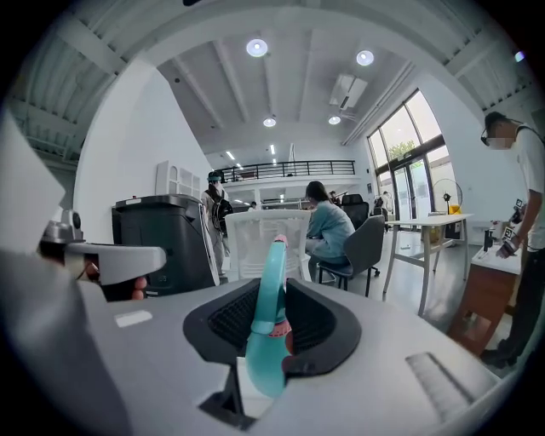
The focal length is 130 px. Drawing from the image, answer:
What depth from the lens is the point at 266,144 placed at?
5.800 meters

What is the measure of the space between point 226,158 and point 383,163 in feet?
23.267

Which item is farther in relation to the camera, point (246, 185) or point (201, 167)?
point (246, 185)

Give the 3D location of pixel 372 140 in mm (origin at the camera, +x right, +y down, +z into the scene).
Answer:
(4140, -3154, 4106)

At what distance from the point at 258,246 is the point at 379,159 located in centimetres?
594.7

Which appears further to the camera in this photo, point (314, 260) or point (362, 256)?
point (314, 260)

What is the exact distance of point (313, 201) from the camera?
1182mm

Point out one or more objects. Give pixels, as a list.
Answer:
- bottle [268,318]

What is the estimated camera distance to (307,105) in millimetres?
4234

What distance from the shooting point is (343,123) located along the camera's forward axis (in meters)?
4.811

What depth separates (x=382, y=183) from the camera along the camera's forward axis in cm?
405.0

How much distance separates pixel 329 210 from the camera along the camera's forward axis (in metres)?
1.023

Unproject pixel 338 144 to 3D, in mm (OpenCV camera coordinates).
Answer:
(3214, -3563, 5459)

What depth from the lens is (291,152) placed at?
5.945m

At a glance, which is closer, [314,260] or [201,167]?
[314,260]

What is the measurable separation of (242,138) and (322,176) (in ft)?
13.788

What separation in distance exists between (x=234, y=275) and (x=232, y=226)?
28.3cm

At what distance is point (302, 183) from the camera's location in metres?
5.660
